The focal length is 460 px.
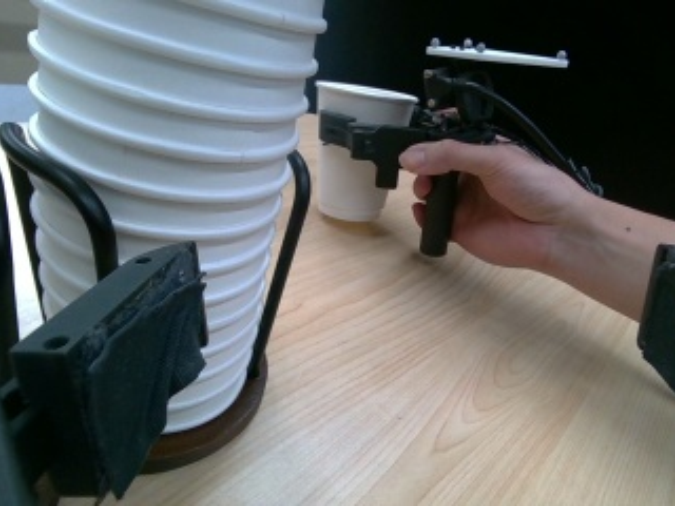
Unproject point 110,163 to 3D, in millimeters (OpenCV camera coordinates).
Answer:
(-66, -26, 138)

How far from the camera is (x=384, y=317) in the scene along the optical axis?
326mm

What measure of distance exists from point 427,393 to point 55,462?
9.15 inches

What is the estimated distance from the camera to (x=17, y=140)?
5.91 inches

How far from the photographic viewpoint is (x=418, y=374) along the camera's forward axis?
11.19 inches

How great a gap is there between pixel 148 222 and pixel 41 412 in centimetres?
9.1

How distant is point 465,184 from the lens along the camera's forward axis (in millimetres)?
359

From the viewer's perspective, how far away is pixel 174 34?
0.122 m

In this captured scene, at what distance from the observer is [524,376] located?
0.303 metres

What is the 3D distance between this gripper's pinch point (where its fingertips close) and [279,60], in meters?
0.075

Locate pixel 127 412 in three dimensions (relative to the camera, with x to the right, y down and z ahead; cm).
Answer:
(-3.1, 2.4, 7.1)

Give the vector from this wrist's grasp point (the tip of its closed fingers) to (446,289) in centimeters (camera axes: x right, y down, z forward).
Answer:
(7.2, 2.9, 26.5)

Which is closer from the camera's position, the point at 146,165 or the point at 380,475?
the point at 146,165

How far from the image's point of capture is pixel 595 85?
28.57 inches

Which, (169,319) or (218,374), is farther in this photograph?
(218,374)

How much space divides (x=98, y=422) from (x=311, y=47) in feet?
0.423

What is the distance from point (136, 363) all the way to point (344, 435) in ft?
0.603

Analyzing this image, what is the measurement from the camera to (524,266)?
339 millimetres

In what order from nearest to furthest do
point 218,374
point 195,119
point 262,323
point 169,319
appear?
point 169,319
point 195,119
point 218,374
point 262,323

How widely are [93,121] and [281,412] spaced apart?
165 mm

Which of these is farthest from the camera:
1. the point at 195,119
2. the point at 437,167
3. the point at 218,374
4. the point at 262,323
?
the point at 437,167

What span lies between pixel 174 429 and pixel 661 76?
2.594 feet

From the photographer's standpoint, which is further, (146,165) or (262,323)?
(262,323)

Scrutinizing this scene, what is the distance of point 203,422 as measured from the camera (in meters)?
0.213

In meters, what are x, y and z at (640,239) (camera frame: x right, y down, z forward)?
(0.198, -0.009, 0.283)

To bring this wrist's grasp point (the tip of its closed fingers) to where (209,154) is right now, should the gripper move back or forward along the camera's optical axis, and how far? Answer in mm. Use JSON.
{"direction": "forward", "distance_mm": 29}

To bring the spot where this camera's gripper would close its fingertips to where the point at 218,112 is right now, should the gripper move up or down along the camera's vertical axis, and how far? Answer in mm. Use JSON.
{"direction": "up", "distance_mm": 42}
